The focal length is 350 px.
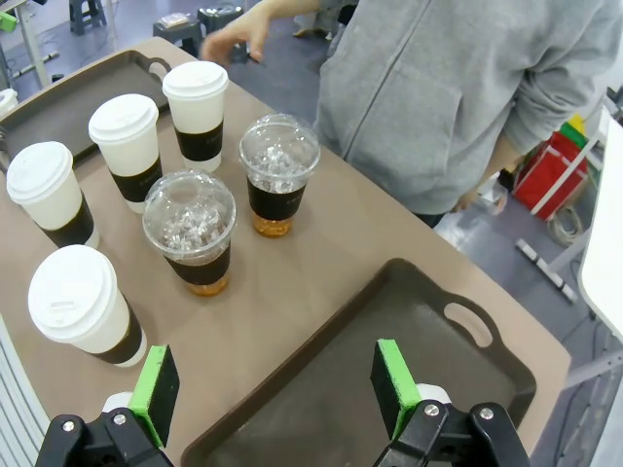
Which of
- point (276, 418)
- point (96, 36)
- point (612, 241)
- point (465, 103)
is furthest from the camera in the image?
point (96, 36)

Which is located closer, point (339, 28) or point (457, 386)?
point (457, 386)

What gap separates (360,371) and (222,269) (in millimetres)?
203

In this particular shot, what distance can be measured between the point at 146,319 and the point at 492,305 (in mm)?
488

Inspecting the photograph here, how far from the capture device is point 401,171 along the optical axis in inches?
22.45

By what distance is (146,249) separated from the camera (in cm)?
45.2

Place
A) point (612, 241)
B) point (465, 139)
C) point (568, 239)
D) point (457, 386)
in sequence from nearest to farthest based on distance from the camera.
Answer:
point (457, 386)
point (465, 139)
point (612, 241)
point (568, 239)

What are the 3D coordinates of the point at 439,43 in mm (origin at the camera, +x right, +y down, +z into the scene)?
(176, -276, 410)

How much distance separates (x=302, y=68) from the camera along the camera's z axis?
2.308m

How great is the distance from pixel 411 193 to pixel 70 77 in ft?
2.567

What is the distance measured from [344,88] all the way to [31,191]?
0.492m

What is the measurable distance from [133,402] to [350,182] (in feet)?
1.692

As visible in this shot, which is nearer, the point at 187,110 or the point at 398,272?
the point at 187,110

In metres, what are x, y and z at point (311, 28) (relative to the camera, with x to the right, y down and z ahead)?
(-0.006, -1.757, 2.523)

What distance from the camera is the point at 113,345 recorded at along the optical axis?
0.294m

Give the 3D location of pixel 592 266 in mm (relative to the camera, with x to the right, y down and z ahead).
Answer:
(597, 50, 578)

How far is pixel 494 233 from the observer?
6.006 ft

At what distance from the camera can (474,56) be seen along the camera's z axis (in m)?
0.391

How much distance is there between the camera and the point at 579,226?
2.040 metres

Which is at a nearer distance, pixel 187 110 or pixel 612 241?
pixel 187 110

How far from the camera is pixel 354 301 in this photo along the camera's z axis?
0.429 m

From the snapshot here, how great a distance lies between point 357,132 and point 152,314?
433mm

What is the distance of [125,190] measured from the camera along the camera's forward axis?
42.6cm
